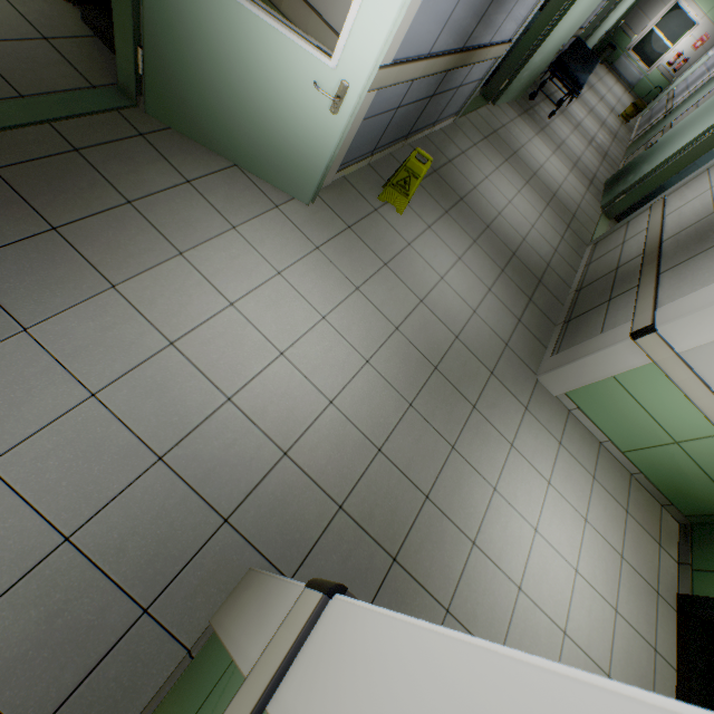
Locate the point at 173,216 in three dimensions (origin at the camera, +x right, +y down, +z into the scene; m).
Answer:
(-1.35, -1.03, 2.62)

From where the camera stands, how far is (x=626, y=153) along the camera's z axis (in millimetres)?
9672

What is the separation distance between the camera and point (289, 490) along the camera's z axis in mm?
2221

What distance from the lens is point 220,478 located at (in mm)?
2072

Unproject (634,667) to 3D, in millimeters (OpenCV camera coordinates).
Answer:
(2242, 2512, 2887)

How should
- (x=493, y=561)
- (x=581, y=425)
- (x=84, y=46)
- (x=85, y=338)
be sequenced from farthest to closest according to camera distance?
(x=581, y=425) > (x=84, y=46) > (x=493, y=561) > (x=85, y=338)

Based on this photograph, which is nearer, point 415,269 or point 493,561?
point 493,561

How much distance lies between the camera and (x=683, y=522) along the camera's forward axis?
12.9 feet

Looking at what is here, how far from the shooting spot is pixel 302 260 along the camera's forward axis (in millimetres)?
3021

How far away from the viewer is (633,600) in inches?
125

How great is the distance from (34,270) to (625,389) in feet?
15.5

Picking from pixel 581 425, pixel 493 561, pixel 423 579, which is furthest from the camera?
pixel 581 425

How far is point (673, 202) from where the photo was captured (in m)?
4.68

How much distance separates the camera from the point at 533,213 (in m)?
5.54

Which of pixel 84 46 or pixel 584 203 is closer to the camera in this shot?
pixel 84 46

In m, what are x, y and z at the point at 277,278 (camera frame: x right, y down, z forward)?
(-0.63, -0.62, 2.83)

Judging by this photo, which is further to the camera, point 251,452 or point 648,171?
point 648,171

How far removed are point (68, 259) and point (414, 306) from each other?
2.63m

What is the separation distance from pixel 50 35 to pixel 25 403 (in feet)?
9.80

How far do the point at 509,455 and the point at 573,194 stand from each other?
5.91m

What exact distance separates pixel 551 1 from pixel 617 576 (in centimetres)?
763

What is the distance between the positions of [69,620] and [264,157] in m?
3.18

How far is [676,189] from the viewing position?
16.2 ft
